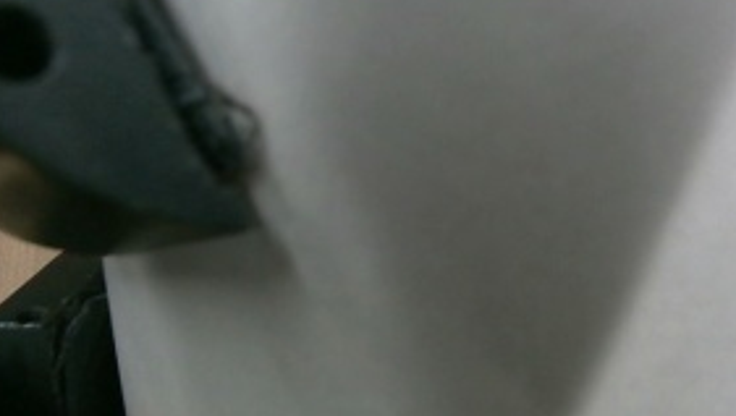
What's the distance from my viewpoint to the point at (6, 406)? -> It's roughly 2.5 inches from the lens.
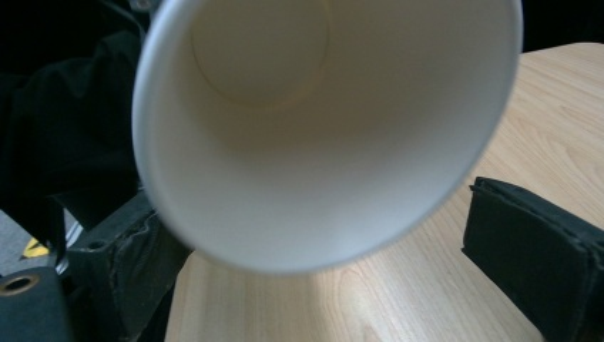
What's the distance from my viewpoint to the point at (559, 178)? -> It's roughly 10.3 inches from the lens.
